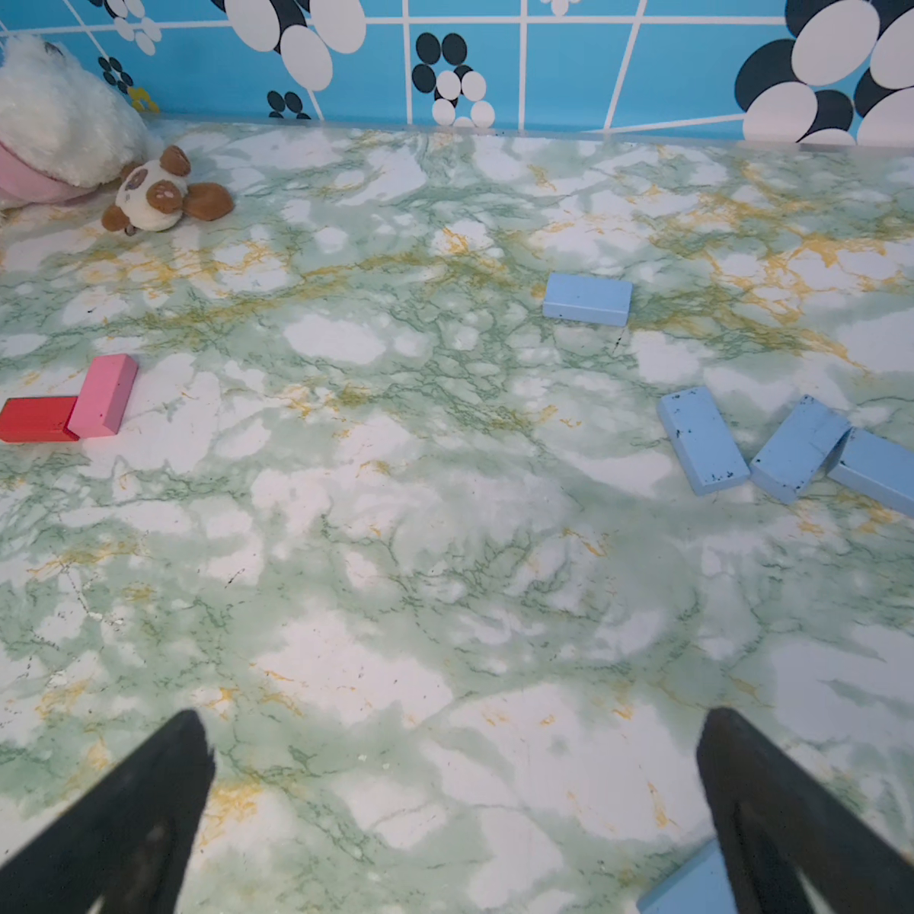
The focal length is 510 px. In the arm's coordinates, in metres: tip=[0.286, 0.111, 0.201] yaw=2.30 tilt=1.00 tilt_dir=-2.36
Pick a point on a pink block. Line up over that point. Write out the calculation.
Pink block: pixel (95, 420)
Spot straight below the gripper: (476, 759)
Offset right in the image ≈ -0.266 m
Offset up in the image ≈ 0.196 m
Image right, in the arm's axes = (cos(yaw), sin(yaw)) = (cos(2.30), sin(2.30)) = (-0.666, 0.746)
Image up, in the arm's axes = (-sin(yaw), cos(yaw)) = (-0.746, -0.666)
Move = offset right × image right + offset up × image up = -0.266 × (-0.666, 0.746) + 0.196 × (-0.746, -0.666) = (0.031, -0.329) m
Target = tip + move = (0.286, 0.111) + (0.031, -0.329) = (0.317, -0.218) m
Length of the move = √(0.031² + (-0.329)²) = 0.330 m
Already lined up (within 0.02 m)? 0.330 ≥ 0.02, so no
